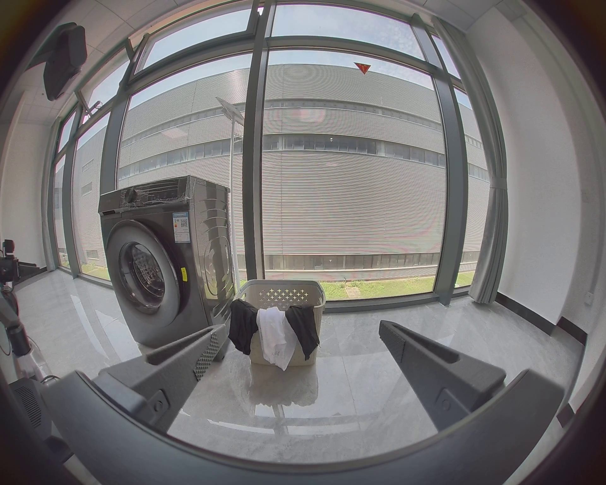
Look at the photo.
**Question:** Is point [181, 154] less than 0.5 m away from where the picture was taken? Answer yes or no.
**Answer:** no

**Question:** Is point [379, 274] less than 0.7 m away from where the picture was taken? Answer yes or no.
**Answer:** no

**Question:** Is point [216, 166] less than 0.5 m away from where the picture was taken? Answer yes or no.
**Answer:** no

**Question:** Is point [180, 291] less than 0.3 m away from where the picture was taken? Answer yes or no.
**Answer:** no

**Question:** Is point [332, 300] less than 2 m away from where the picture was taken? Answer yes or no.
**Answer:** yes

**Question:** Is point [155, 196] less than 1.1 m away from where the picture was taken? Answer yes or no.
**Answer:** yes

